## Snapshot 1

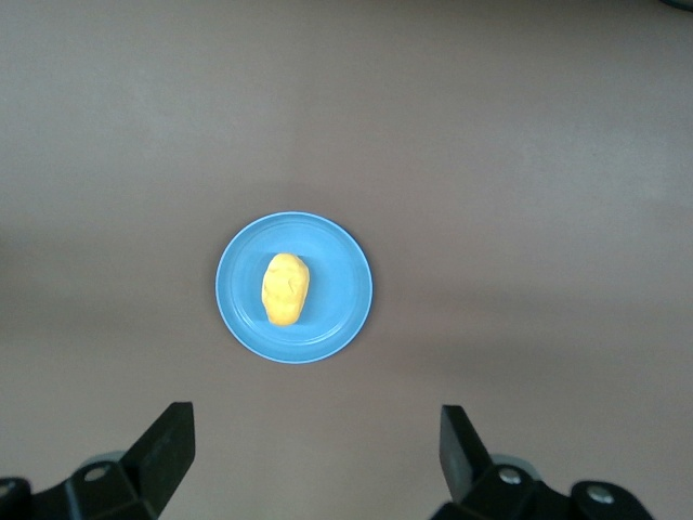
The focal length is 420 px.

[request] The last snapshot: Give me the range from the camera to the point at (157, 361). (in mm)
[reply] 569
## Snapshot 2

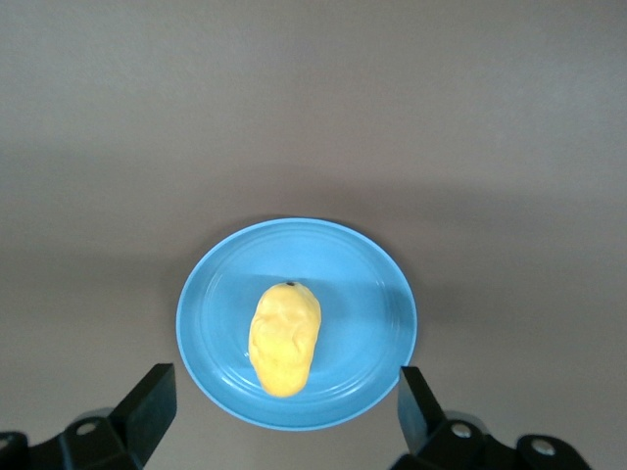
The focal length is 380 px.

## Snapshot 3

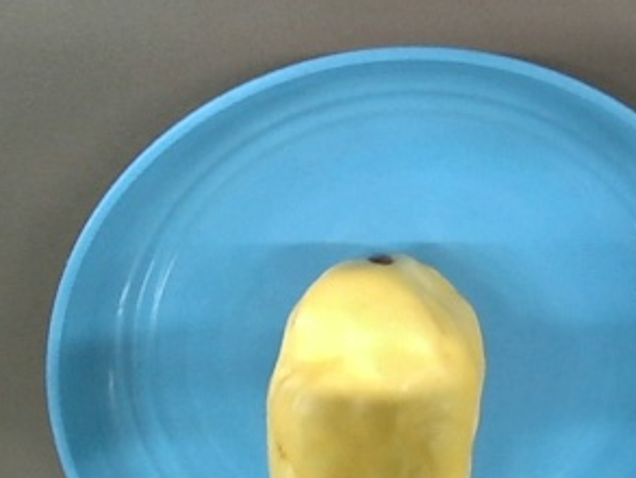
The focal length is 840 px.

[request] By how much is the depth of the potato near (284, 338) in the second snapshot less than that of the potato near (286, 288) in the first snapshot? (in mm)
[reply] 220
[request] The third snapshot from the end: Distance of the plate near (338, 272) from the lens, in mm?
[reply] 547
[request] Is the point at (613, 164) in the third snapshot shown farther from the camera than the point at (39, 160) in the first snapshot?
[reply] No
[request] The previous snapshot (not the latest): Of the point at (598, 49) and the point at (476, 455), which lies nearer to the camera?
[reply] point at (476, 455)
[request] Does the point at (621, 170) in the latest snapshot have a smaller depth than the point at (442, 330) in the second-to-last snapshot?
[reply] Yes
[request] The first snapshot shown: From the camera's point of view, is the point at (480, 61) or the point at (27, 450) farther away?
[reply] point at (27, 450)
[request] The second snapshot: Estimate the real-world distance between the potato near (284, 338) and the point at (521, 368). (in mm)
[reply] 233
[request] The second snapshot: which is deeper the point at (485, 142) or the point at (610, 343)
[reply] point at (610, 343)
